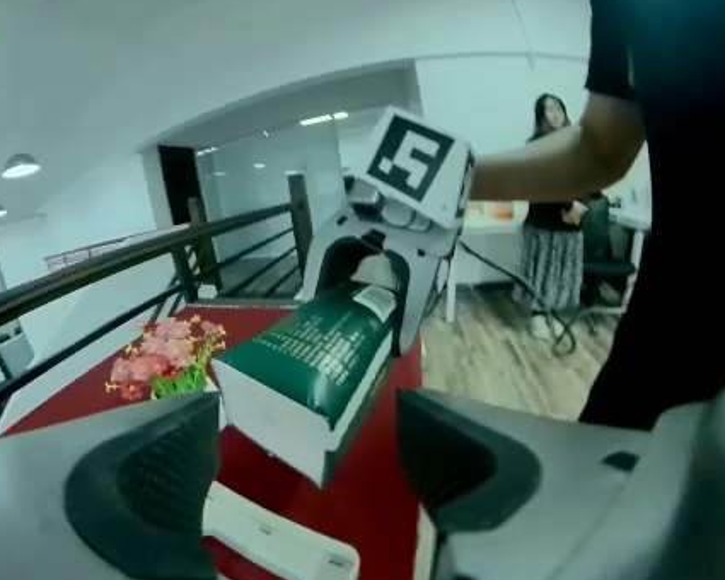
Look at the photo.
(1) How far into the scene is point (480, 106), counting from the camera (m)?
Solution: 1.841
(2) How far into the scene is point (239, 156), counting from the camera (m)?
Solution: 3.926
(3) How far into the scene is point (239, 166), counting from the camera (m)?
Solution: 4.000
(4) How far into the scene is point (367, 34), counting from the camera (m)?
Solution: 1.657
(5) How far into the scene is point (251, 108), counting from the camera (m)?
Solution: 2.409
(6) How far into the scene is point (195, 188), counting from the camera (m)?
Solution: 3.716
